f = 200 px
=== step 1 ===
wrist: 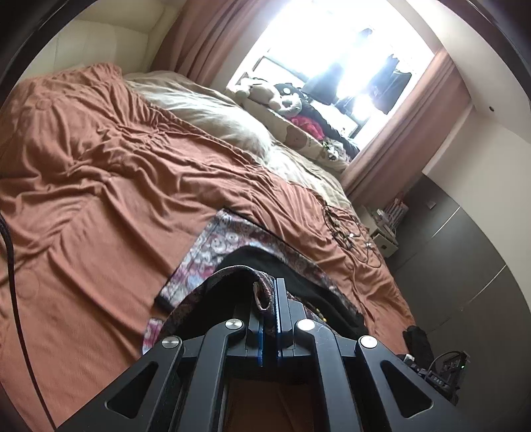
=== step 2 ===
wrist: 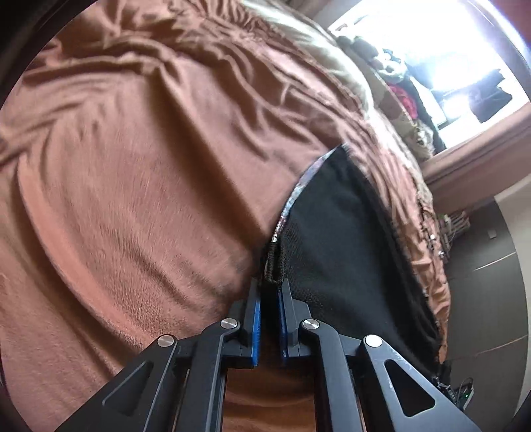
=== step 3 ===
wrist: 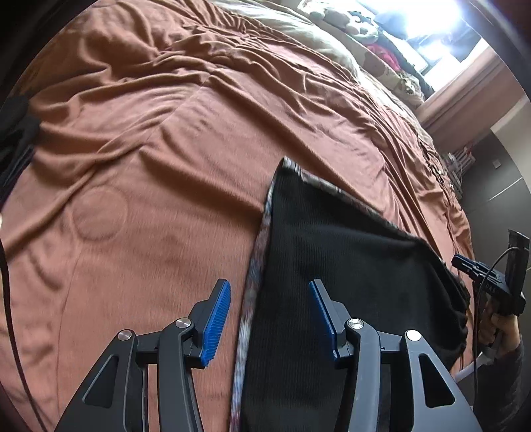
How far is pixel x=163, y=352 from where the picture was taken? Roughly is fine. Approx. 6 centimetres.
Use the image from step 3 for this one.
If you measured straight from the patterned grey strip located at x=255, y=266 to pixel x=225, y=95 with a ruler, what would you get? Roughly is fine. Approx. 25 centimetres.
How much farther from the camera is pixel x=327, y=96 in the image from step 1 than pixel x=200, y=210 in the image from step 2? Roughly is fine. 137 centimetres.
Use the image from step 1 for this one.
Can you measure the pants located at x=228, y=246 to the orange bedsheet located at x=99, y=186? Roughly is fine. Approx. 33 centimetres.
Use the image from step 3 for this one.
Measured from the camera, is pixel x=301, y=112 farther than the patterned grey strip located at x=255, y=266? Yes.
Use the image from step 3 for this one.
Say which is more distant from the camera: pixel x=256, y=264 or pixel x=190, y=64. Pixel x=190, y=64.
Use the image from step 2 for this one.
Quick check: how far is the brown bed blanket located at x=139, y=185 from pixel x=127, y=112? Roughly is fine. Approx. 8 centimetres.
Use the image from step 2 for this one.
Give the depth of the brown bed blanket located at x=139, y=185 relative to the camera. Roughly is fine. Approx. 13 centimetres.
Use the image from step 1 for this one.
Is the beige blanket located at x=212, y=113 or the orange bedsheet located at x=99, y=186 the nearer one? The orange bedsheet.
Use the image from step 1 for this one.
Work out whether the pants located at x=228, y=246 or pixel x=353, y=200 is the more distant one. Pixel x=353, y=200.
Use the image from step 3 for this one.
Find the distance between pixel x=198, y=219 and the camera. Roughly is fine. Approx. 16 centimetres.
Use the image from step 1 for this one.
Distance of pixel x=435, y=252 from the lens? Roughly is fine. Approx. 128 centimetres.
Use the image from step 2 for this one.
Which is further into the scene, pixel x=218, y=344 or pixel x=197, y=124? Pixel x=197, y=124.
